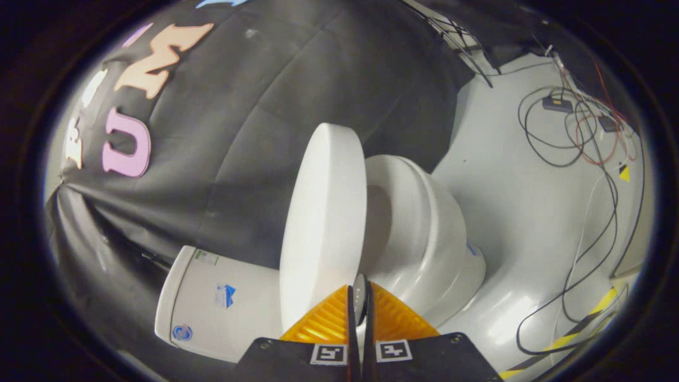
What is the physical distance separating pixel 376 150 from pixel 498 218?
483 millimetres

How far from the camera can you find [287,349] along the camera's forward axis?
2.27 inches

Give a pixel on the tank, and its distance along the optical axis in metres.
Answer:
(213, 302), 0.338 metres

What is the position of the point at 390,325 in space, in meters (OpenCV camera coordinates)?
(0.024, 0.076, 0.081)

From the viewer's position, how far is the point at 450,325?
380 millimetres

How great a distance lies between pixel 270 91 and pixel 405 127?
0.48 metres

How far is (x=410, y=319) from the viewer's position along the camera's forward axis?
0.09 m

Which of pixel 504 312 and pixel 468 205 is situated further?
pixel 468 205

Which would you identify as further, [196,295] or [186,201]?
[186,201]

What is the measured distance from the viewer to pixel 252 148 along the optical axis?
64.9 cm

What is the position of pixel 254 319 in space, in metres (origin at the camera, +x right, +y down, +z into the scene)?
(-0.202, 0.322, 0.356)

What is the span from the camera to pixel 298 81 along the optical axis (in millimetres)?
563

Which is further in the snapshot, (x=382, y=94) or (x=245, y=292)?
(x=382, y=94)

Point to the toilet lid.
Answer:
[322,226]

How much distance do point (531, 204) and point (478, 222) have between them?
178mm

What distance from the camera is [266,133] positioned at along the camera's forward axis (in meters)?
0.63

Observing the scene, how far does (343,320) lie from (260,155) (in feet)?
2.21

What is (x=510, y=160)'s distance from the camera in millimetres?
485

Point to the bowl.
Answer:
[417,232]

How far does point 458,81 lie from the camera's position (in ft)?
2.34
